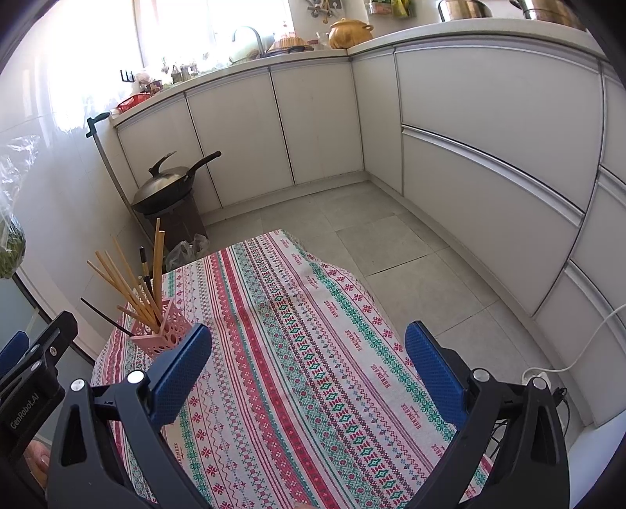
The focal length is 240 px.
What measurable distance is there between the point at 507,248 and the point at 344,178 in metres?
0.978

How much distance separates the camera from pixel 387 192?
116.4 centimetres

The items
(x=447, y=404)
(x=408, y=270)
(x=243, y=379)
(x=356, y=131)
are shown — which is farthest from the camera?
(x=356, y=131)

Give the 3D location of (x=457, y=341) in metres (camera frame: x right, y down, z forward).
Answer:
(0.405, 0.225, 0.542)

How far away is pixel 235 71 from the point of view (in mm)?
809

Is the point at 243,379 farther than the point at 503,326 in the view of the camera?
No

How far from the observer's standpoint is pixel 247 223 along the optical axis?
1.216 m

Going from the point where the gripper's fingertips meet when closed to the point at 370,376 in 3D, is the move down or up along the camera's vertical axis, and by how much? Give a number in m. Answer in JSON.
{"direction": "down", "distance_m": 0.121}

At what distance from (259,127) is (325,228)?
58.7cm

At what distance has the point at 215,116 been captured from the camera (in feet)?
3.016

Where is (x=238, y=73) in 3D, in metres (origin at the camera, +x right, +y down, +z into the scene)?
(-0.322, -0.842, 0.825)

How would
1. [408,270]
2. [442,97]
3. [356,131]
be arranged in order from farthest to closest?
[356,131], [408,270], [442,97]

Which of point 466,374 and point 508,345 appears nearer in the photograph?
point 466,374

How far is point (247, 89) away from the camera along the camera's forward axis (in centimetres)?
88.4

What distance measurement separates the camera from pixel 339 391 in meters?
0.282

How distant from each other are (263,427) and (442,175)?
2.714 ft

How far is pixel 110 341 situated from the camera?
1.340ft

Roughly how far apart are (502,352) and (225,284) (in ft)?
2.401

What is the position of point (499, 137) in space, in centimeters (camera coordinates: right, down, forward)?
(46.4, -29.6, 39.2)

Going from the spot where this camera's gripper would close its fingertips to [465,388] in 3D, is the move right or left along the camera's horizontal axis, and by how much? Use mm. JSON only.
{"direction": "right", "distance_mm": 50}

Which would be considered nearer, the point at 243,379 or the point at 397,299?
the point at 243,379

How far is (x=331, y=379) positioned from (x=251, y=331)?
0.161 meters

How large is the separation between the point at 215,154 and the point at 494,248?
3.129 ft

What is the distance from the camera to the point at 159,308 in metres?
0.306

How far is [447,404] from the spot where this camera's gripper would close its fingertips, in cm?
8.3

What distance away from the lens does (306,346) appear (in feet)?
1.136

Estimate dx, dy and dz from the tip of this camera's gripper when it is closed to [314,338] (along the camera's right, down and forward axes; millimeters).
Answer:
(8, 84, 226)
